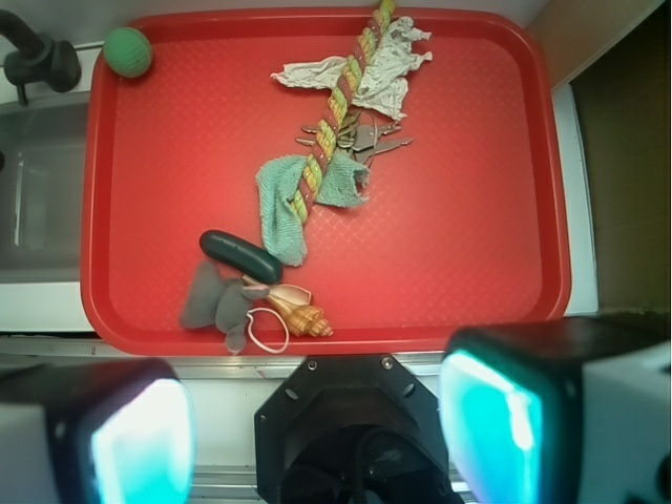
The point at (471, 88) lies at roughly 31.2cm from the camera.
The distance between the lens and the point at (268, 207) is 29.2cm.
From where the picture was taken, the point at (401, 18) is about 30.2cm away.
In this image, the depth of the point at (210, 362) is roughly 28.9cm.
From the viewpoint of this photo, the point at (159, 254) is 30.3cm away.
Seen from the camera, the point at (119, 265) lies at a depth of 30.2cm.
